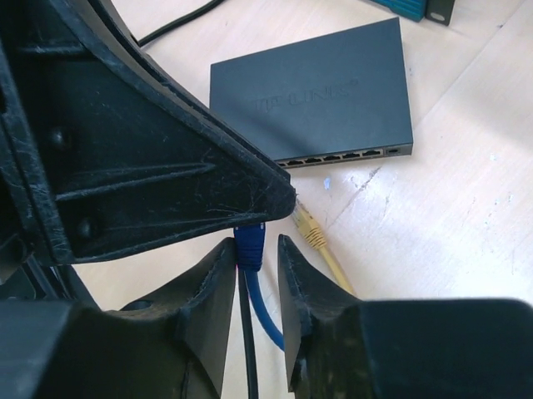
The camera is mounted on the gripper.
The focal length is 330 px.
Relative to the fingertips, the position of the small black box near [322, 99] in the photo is higher.
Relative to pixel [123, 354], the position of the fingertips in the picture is higher.
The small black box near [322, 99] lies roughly 145 millimetres from the fingertips.
